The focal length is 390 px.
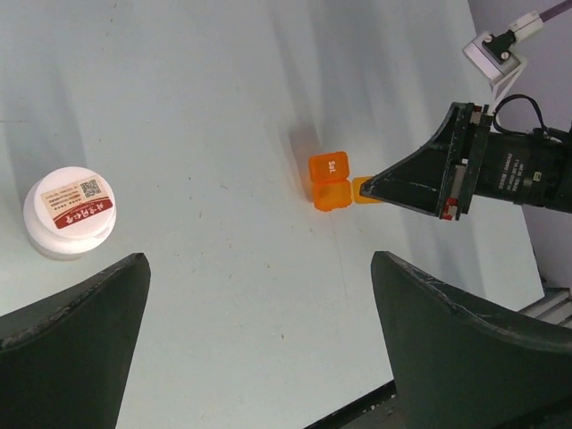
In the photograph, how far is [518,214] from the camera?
674 millimetres

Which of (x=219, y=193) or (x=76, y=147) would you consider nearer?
(x=76, y=147)

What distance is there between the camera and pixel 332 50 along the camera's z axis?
0.485 meters

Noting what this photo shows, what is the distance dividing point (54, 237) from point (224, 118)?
0.222m

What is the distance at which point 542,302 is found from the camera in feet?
2.183

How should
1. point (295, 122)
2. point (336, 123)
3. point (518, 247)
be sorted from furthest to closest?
point (518, 247)
point (336, 123)
point (295, 122)

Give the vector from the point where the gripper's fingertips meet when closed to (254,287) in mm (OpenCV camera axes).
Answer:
(-20, 50, 217)

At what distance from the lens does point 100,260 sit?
11.53 inches

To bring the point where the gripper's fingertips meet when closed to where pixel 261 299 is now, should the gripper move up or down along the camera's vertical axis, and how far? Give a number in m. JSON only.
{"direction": "down", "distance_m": 0.062}

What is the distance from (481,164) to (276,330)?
23.3 cm

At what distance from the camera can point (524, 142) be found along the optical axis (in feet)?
1.045

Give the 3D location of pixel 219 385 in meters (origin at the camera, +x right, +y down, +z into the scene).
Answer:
(-0.058, 0.149, 0.329)

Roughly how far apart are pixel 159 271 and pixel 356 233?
0.232m

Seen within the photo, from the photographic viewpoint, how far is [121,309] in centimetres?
11.8

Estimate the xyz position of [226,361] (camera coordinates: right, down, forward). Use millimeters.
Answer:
(-53, 130, 337)

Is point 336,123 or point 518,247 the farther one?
point 518,247

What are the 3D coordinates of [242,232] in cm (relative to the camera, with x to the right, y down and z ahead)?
(-4.2, 1.8, 36.8)

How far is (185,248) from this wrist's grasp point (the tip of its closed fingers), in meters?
0.201

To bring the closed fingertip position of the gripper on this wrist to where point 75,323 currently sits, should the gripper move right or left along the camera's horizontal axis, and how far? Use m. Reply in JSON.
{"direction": "left", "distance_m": 0.040}

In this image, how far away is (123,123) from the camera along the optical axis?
1.055ft

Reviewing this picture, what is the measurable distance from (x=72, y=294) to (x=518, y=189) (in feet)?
1.101

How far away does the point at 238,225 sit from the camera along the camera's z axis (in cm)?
36.7

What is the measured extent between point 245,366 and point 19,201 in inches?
9.05

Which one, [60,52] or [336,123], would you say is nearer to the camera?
[60,52]

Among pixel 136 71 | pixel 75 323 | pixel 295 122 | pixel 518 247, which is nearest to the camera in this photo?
pixel 75 323

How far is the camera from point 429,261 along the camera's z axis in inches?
20.44

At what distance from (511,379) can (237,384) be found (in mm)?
309
